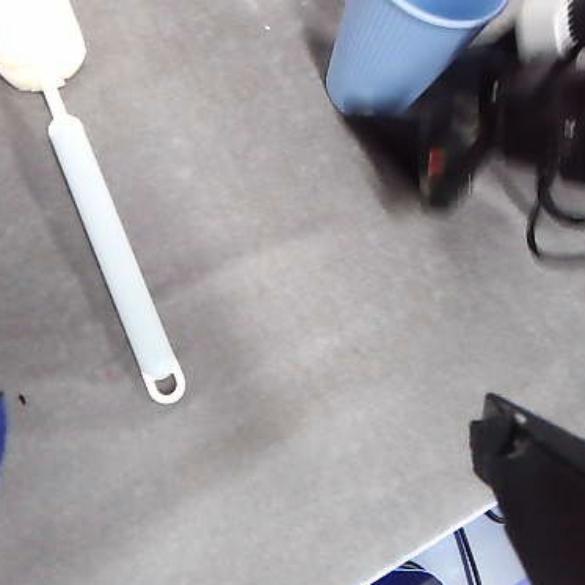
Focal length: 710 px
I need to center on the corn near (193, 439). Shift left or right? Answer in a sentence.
The camera can't see the corn from here.
Find the cup. Give the pixel, then the depth in cm.
(413, 16), 36.6 cm
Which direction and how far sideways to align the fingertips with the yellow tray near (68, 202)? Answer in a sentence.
I can't answer that: there isn't a yellow tray in the photo.
